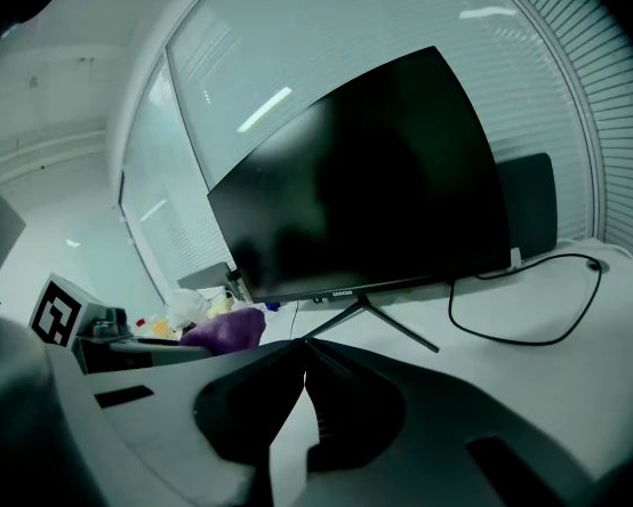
### What's the difference between how far the spot at pixel (255, 133) is and how far the spot at pixel (325, 99) is from the camera? Roughly is fine. Reply in plain English.
By about 25 centimetres.

### How distant is the spot at pixel (325, 99) from the spot at pixel (205, 180)? Roughly is fine. Reply in plain English.
Approximately 63 centimetres.

### How far does the camera sit from the spot at pixel (378, 336)? Roughly is fine. Reply in plain English.
About 33 centimetres from the camera.

